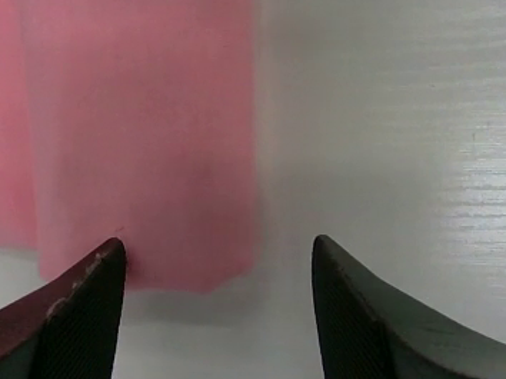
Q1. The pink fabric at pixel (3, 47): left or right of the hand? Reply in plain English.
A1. The answer is left.

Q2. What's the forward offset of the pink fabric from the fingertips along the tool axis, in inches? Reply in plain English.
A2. 2.6 in forward.

